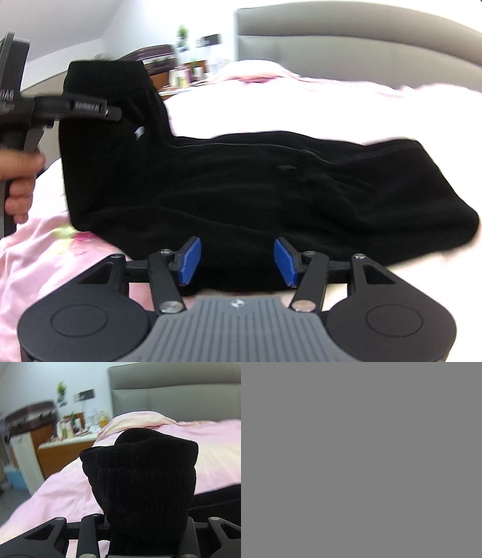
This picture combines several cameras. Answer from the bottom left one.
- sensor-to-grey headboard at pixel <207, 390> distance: 0.96 m.
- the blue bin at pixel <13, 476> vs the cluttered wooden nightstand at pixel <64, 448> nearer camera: The cluttered wooden nightstand.
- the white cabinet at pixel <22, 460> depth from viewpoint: 1.60 m.
